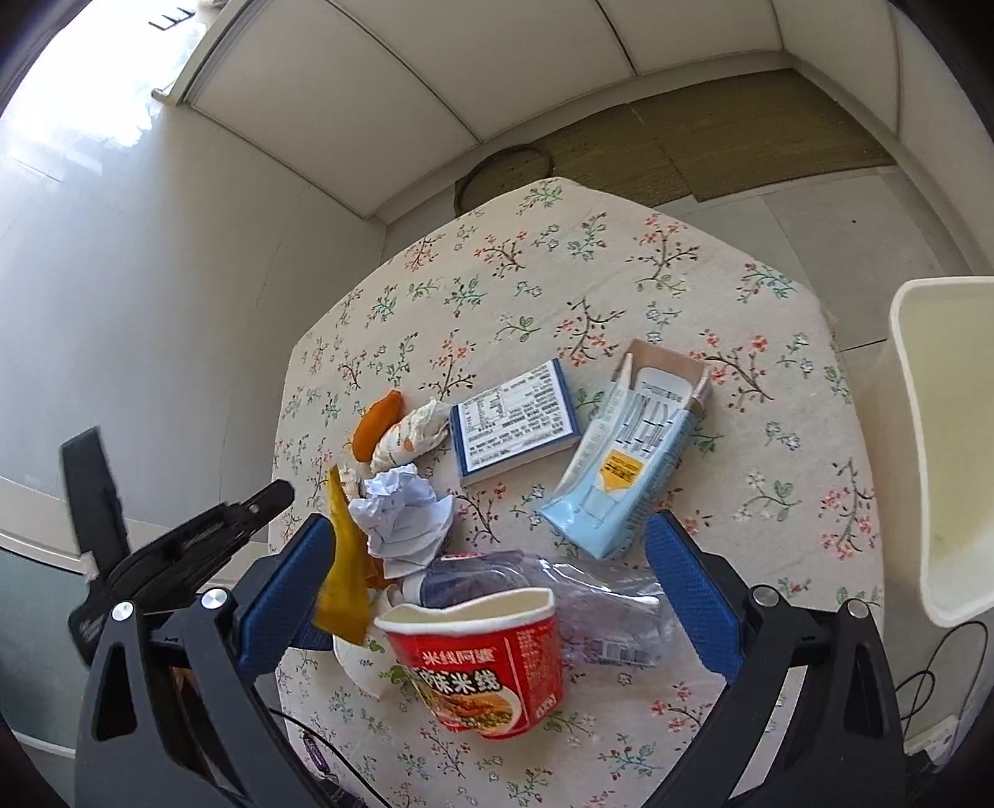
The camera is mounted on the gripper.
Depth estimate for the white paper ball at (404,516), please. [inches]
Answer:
10.0 inches
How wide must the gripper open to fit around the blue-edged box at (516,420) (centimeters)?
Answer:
5.8 centimeters
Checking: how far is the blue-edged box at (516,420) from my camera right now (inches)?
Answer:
10.0 inches
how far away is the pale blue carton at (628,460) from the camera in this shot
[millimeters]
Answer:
195 millimeters
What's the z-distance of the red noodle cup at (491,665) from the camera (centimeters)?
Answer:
16.1 centimeters
